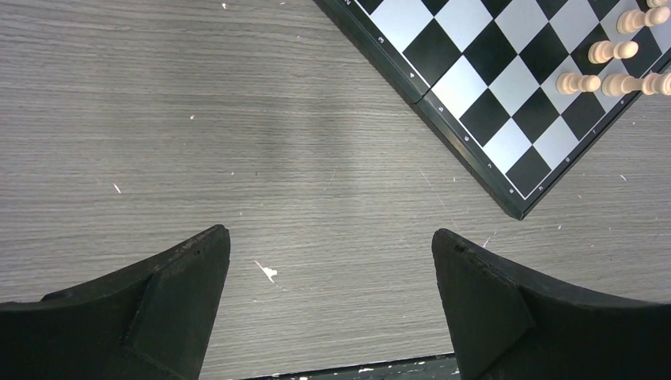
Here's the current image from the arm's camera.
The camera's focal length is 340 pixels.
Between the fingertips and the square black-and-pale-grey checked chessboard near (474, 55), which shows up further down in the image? In the image, the fingertips appear further down.
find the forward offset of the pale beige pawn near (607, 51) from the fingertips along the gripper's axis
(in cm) To be level with the pale beige pawn near (607, 51), the gripper must still advance 15.6 cm.
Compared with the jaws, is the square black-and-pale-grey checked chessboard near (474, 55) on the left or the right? To reach the square black-and-pale-grey checked chessboard near (474, 55), the hand has to go right.
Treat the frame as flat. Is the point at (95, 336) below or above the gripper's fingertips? In the frame, the point at (95, 336) is below the gripper's fingertips.
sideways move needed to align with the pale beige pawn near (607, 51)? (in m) Measured sideways from the fingers, the position of the pale beige pawn near (607, 51) is 0.202 m right.
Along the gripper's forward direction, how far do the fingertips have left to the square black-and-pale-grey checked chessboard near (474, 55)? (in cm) For the fingertips to be even with the square black-and-pale-grey checked chessboard near (474, 55), the arm must advance 14.4 cm.
